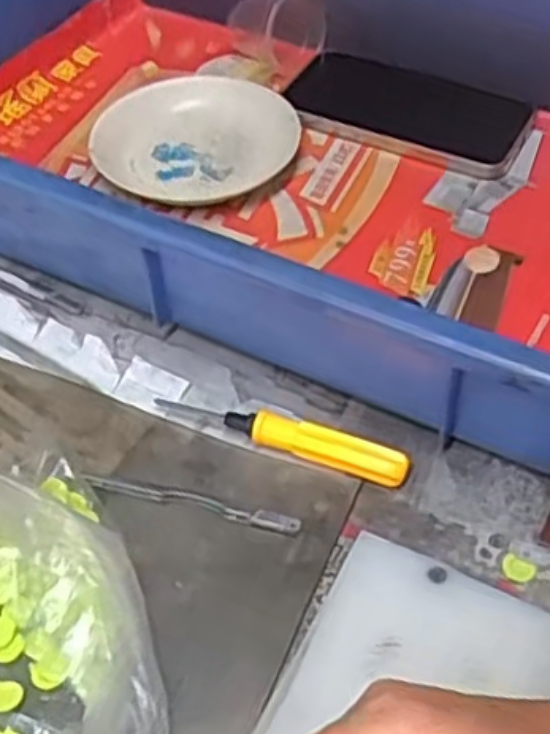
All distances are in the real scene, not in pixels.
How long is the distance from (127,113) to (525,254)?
0.24m

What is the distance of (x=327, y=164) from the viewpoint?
1.755ft

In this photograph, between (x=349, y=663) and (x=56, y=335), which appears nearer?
(x=349, y=663)

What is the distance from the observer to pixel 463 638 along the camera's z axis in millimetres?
340

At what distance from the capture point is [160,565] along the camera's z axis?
37.2 cm

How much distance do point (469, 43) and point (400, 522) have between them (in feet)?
1.03

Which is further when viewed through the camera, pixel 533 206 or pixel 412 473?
pixel 533 206

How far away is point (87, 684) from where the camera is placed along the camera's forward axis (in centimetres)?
33.1

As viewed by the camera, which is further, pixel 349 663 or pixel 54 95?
pixel 54 95

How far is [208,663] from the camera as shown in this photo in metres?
0.34

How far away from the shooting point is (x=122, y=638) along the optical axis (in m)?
0.34

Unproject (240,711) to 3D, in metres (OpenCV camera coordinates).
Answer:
(-0.013, 0.125, 0.333)

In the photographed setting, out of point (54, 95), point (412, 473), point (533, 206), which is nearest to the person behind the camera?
point (412, 473)

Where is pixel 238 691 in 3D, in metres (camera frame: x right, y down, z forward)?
(-0.013, 0.120, 0.338)

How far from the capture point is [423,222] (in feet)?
1.64

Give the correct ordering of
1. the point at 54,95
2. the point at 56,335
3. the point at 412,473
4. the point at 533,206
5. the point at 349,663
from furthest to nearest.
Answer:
1. the point at 54,95
2. the point at 533,206
3. the point at 56,335
4. the point at 412,473
5. the point at 349,663

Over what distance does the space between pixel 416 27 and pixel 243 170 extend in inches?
5.58

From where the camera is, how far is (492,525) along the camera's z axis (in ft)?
1.25

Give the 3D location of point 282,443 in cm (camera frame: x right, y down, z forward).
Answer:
(0.4, 3.3, 40.3)

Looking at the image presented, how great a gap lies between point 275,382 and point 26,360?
121mm

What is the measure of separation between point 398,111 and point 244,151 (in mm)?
137

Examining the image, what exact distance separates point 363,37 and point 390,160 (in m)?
0.09

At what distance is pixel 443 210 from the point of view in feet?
1.66
